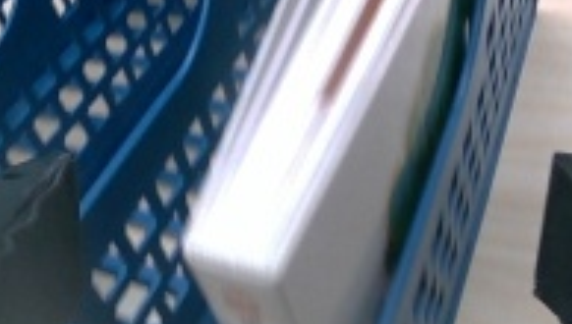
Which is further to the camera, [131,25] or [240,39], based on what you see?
[131,25]

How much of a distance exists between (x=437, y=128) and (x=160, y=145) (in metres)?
0.083

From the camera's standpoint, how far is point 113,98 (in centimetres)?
29.9

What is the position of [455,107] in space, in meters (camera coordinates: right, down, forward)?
(0.043, -0.014, 0.164)

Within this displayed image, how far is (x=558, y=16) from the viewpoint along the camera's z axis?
1.049ft

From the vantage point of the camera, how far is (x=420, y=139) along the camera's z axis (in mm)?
149

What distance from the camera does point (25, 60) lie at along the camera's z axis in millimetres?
243

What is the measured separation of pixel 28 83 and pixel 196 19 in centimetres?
12.3

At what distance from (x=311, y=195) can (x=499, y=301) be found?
14.8cm

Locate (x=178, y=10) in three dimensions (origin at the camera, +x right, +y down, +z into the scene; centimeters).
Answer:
(-5.8, -8.1, 33.8)

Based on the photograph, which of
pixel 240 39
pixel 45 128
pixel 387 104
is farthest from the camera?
pixel 45 128

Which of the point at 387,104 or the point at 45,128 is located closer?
the point at 387,104

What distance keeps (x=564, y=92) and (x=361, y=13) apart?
0.631 ft

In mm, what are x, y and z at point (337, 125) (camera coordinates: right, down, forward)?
(9, -6, 110)

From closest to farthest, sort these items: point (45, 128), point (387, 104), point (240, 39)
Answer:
point (387, 104) → point (240, 39) → point (45, 128)

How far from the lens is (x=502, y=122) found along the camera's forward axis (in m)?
0.253

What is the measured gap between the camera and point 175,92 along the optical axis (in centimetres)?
19.6

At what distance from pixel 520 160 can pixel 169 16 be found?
19.2cm

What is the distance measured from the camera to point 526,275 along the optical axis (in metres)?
0.230

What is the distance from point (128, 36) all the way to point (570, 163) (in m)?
0.242

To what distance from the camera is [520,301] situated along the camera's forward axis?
0.224m

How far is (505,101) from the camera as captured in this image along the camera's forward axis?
0.256 metres
